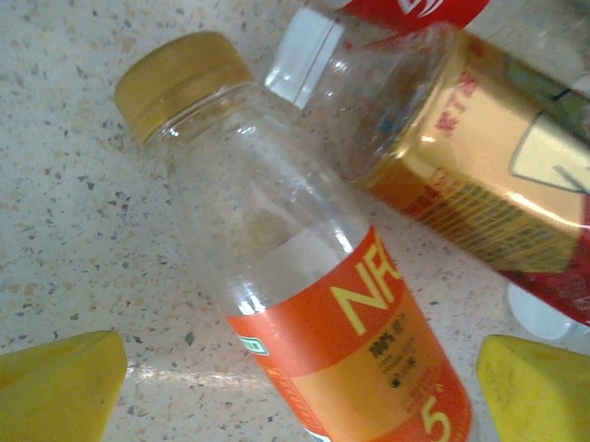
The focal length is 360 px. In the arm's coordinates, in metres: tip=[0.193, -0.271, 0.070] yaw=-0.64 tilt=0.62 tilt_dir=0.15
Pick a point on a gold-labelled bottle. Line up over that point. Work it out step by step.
Gold-labelled bottle: pixel (470, 175)
Going straight down, the gripper lands at: (289, 343)
Error right in the picture ≈ 0.055 m
Error up in the picture ≈ 0.047 m
Picture right, in the arm's axes = (cos(yaw), sin(yaw)) = (cos(-0.64), sin(-0.64)) = (0.802, -0.597)
Picture up, in the arm's axes = (-sin(yaw), cos(yaw)) = (0.597, 0.802)
Move = error right × picture right + error up × picture up = 0.055 × (0.802, -0.597) + 0.047 × (0.597, 0.802) = (0.072, 0.005) m
Goal = tip + move = (0.193, -0.271) + (0.072, 0.005) = (0.265, -0.266) m
Distance to move = √(0.072² + 0.005²) = 0.072 m
Already lined up (within 0.02 m)? 0.072 ≥ 0.02, so no
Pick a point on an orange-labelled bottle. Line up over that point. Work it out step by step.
Orange-labelled bottle: pixel (323, 312)
Going straight down, the gripper lands at: (289, 343)
Error right in the picture ≈ 0.008 m
Error up in the picture ≈ 0.009 m
Picture right, in the arm's axes = (cos(yaw), sin(yaw)) = (cos(-0.64), sin(-0.64)) = (0.802, -0.597)
Picture up, in the arm's axes = (-sin(yaw), cos(yaw)) = (0.597, 0.802)
Move = error right × picture right + error up × picture up = 0.008 × (0.802, -0.597) + 0.009 × (0.597, 0.802) = (0.012, 0.002) m
Goal = tip + move = (0.193, -0.271) + (0.012, 0.002) = (0.205, -0.269) m
Distance to move = √(0.012² + 0.002²) = 0.012 m
Already lined up (within 0.02 m)? 0.012 < 0.02, so yes
